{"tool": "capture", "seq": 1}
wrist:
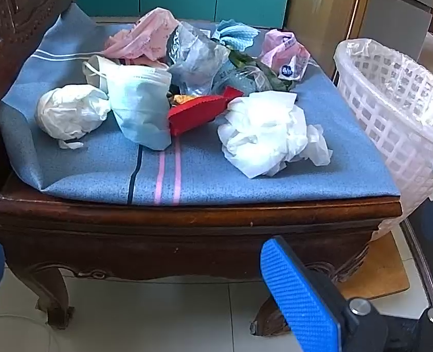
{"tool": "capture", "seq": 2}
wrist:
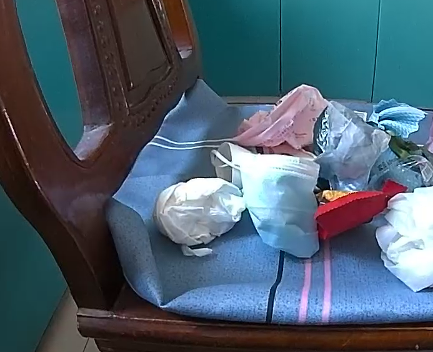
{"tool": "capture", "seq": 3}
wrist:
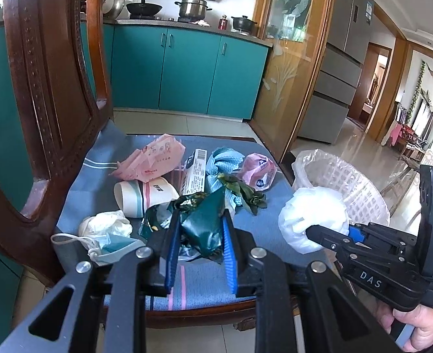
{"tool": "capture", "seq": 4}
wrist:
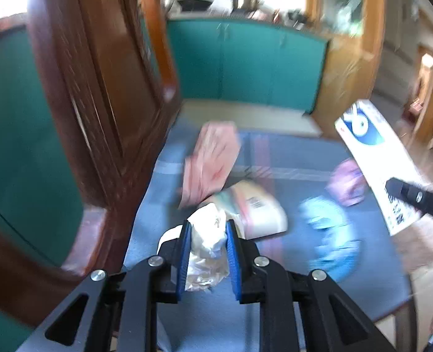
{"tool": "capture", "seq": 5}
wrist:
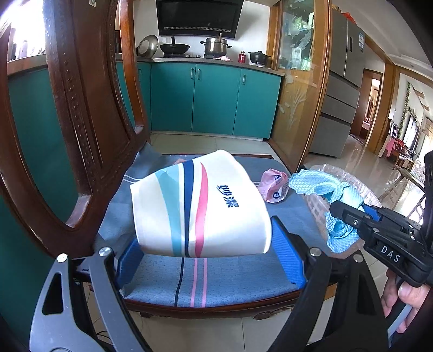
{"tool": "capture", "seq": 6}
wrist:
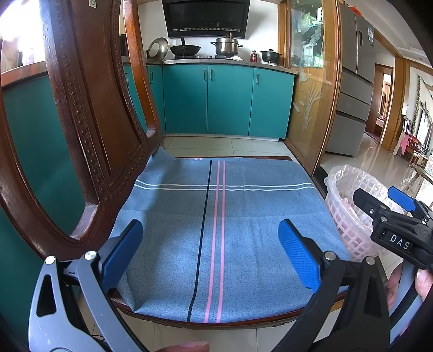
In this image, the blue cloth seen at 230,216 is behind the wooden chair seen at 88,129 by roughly 5 inches.
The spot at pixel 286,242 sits 4 inches from the camera.
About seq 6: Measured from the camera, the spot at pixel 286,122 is 60 inches away.
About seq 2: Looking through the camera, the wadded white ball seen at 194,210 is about 11 inches away.
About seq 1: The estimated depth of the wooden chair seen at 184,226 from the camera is 10 inches.
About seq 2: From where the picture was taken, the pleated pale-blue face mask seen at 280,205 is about 10 inches away.
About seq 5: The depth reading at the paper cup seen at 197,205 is 4 inches.
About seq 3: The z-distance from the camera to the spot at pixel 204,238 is 4 inches.
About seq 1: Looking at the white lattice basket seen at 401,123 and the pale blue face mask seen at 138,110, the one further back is the white lattice basket.
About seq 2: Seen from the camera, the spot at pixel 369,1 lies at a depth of 57 inches.
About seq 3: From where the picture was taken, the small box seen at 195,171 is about 13 inches away.
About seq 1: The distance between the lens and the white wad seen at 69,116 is 10 inches.
